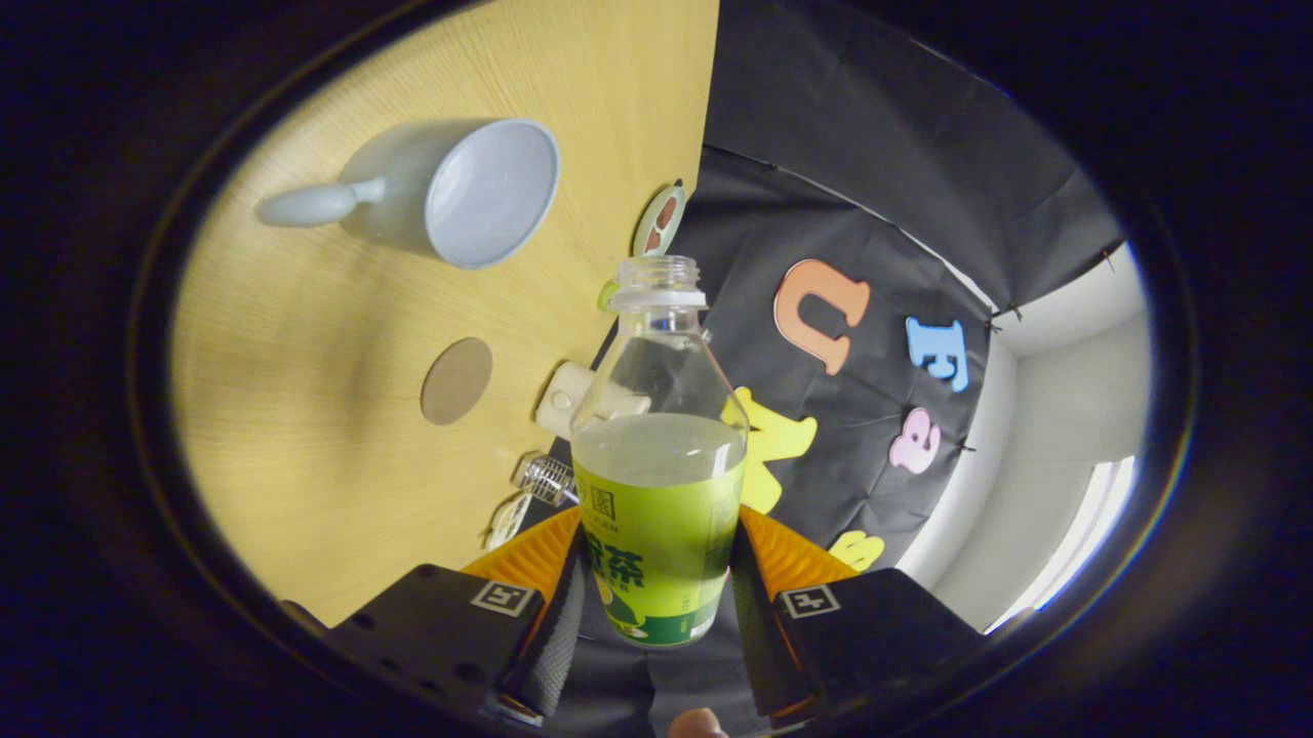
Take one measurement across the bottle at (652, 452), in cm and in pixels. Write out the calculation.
Physical size ≈ 5.7 cm
Edges: (571, 452), (745, 452)
Apparent size = 745 - 571 = 174 px
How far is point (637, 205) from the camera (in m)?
0.568
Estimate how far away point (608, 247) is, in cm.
57.0
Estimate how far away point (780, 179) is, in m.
0.801
